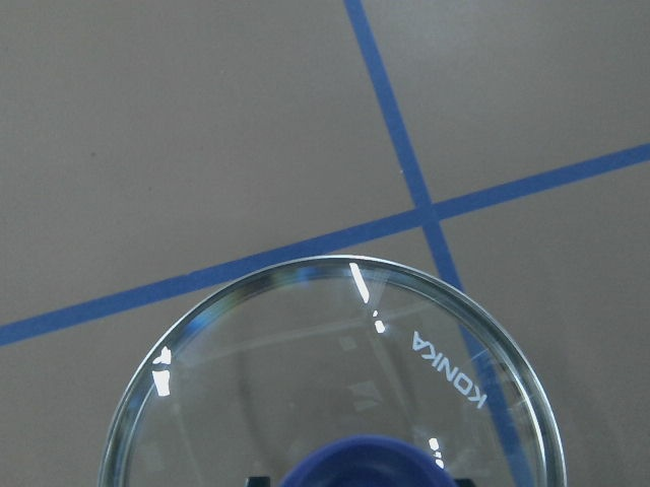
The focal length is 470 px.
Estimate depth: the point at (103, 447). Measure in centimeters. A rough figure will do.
Approximately 23 cm.
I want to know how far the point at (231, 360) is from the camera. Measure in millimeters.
Depth: 216 mm.
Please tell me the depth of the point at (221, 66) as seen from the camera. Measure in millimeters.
I'd estimate 269 mm.
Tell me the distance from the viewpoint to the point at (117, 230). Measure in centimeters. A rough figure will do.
Its depth is about 25 cm.
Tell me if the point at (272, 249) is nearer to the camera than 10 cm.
nope
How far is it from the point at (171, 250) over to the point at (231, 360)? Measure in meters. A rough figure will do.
That's roughly 0.07 m.
